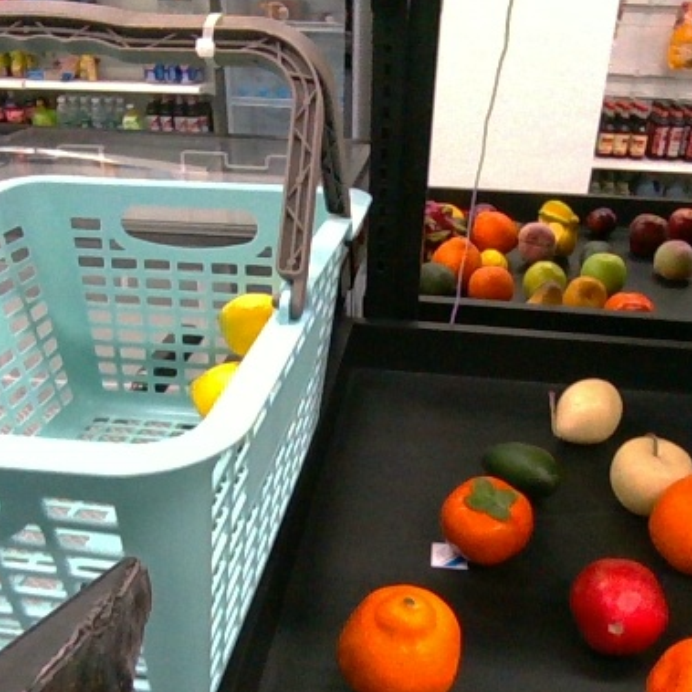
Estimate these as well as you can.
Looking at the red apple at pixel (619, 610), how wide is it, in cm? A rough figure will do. 7 cm.
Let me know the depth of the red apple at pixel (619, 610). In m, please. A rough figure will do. 0.55 m.
